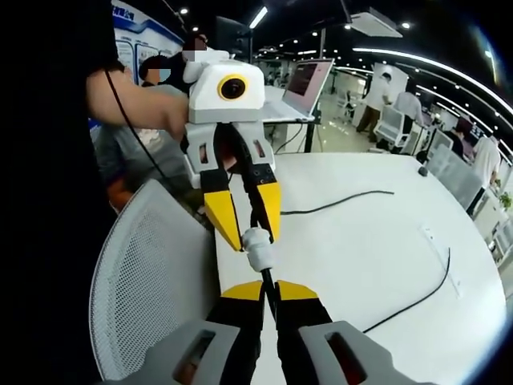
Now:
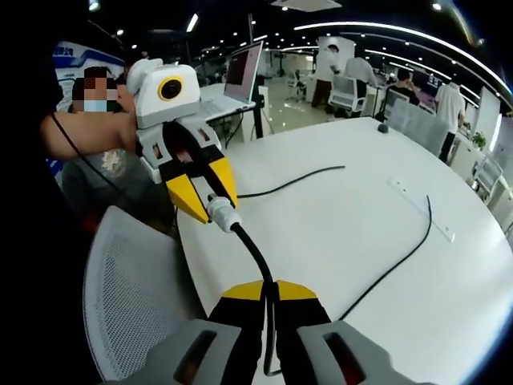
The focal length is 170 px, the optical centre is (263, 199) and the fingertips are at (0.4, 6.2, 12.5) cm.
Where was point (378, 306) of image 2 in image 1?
[383, 340]
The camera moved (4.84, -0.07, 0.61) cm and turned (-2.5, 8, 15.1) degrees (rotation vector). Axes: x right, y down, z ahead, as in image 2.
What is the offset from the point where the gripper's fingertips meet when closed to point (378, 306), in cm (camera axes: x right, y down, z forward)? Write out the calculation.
Same point in image 1: (383, 340)
Lens distortion: too large to triangulate
Estimated depth ≈ 19.9 cm
Right of the camera ≈ 20.0 cm
Down from the camera ≈ 18.7 cm
Offset = (right, down, depth) - fingertips = (20.0, 18.7, 19.9) - (0.4, 6.2, 12.5) = (19.6, 12.5, 7.4) cm
If I closed now, would that point be between the fingertips? no
